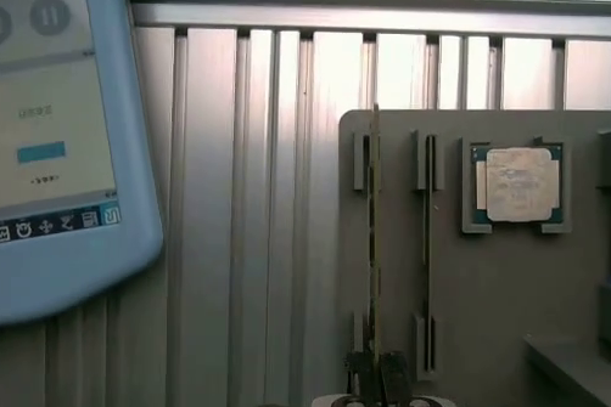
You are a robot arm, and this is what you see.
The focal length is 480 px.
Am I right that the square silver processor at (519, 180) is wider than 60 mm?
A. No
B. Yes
A
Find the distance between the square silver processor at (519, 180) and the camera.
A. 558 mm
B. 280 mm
B
